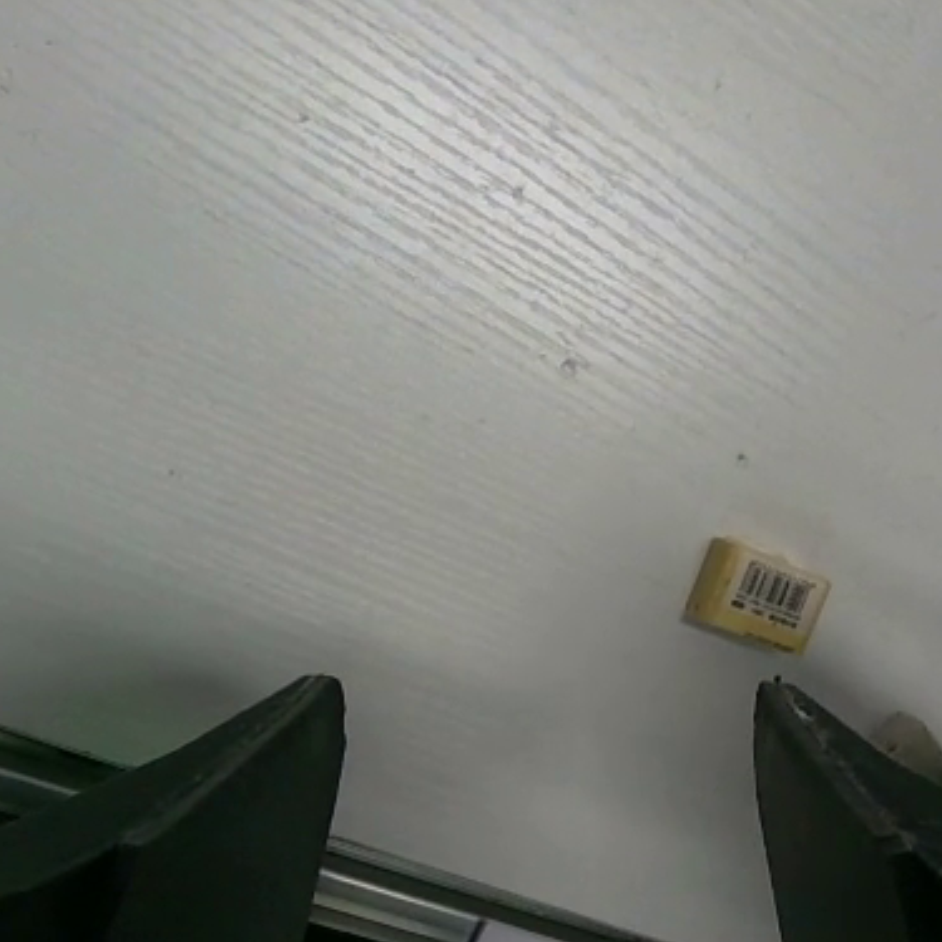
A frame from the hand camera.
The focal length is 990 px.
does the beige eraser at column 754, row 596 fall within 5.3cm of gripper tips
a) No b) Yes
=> a) No
